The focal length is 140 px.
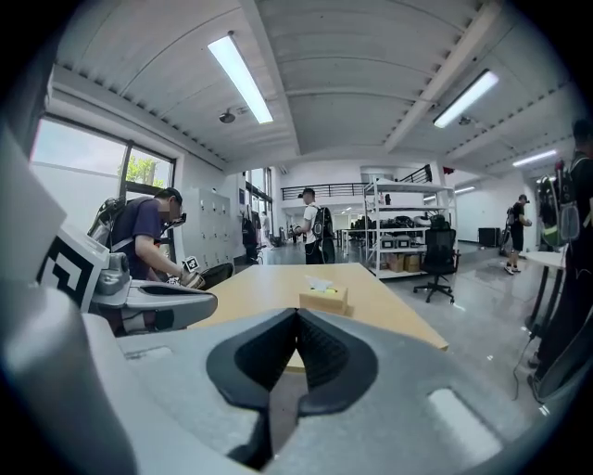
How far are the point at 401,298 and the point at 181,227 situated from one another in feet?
11.473

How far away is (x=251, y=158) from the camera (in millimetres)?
2724

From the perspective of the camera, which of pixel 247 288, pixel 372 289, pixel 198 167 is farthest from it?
pixel 198 167

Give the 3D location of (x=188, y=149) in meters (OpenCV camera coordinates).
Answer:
(-1.828, -1.515, 1.781)

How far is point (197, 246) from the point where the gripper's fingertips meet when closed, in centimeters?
225.6

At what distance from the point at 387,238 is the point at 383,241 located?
0.349 feet

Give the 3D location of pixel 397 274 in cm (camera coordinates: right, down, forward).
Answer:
(179.5, 61.8, 212.3)

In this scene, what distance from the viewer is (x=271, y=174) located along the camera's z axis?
4821mm

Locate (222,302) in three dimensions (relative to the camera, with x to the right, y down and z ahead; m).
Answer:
(-0.341, 0.295, 0.573)

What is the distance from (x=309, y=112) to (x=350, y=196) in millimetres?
3822

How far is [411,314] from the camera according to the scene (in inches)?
15.05

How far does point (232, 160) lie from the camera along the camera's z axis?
2.799m

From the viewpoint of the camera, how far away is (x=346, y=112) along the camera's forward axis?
159.8cm

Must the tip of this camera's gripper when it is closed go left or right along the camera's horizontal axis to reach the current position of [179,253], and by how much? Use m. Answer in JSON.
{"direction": "left", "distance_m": 1.955}

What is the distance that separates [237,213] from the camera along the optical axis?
136.05 inches

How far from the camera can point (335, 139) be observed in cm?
231.3

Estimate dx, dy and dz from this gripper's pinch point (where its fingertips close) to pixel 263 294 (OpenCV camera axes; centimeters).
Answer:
(-16.0, 22.9, 56.9)

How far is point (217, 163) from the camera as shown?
251.0cm

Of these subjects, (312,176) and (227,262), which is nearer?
(227,262)

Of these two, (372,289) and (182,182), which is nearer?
(372,289)

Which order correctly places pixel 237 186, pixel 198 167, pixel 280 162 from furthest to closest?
pixel 237 186 → pixel 280 162 → pixel 198 167

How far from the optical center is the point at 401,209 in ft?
7.252

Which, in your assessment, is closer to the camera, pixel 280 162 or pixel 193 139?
pixel 193 139

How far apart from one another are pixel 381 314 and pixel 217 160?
11.359 feet

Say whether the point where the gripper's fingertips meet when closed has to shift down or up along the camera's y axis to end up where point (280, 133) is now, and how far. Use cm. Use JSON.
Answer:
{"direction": "up", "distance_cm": 190.3}

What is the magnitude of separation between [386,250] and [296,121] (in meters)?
2.584

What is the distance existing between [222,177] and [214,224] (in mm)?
1402
